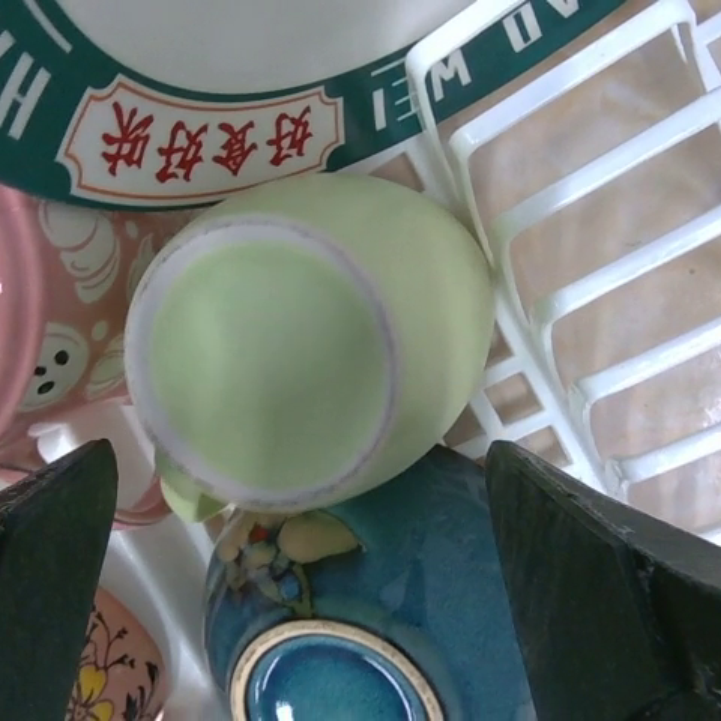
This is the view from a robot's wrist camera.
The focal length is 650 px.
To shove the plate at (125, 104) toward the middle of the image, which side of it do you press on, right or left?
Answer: Left
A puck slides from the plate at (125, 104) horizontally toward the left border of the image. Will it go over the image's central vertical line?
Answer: No
